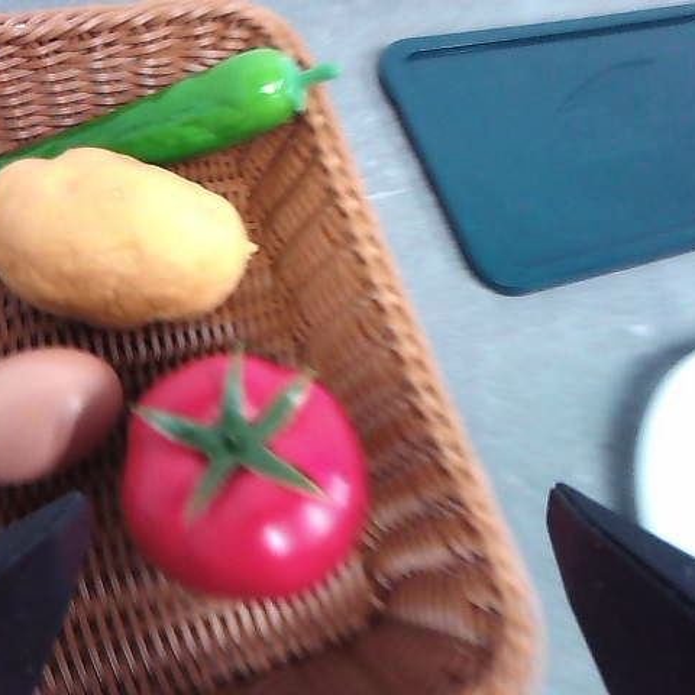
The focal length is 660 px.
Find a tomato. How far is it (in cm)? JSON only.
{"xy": [245, 475], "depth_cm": 19.6}
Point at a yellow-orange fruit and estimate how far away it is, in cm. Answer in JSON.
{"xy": [110, 236], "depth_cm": 23.2}
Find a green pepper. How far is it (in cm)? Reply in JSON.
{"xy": [138, 129], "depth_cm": 27.9}
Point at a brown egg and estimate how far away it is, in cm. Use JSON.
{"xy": [28, 413], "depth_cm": 22.3}
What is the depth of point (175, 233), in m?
0.239
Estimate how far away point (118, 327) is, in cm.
25.7
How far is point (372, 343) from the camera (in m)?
0.250
